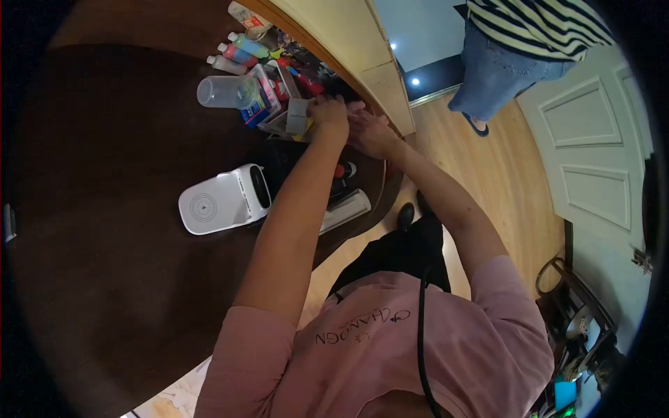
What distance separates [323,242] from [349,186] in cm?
17.2

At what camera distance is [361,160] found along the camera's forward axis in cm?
53.7

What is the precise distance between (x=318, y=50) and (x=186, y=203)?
0.29 meters

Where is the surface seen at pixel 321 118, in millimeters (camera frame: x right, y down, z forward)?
(-20, -165, 377)

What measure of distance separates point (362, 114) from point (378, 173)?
155mm

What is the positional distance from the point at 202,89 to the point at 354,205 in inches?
17.03

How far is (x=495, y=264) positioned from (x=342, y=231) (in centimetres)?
41.8

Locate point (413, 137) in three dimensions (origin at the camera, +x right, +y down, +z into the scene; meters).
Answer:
(0.475, -0.410, 1.145)

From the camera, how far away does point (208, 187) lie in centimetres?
30.0

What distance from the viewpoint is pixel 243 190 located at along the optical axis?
0.33m

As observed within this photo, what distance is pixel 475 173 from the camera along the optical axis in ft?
3.45

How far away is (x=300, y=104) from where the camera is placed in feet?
1.57

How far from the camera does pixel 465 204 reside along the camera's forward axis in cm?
30.5

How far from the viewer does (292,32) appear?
0.18m

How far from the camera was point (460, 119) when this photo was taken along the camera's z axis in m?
1.01

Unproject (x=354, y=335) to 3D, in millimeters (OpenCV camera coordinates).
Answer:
(25, 143, 207)

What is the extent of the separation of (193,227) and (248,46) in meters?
0.45

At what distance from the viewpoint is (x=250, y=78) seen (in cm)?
42.9
